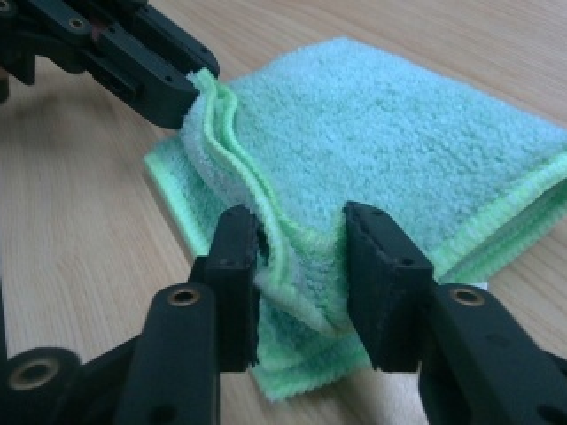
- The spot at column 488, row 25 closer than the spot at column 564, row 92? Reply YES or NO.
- NO.
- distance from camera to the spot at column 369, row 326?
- About 8.0 cm.
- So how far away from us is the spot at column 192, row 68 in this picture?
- About 16.2 cm.
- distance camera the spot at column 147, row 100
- About 14.4 cm.
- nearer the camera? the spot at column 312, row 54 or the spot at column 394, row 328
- The spot at column 394, row 328.
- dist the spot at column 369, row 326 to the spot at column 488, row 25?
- About 22.0 cm.
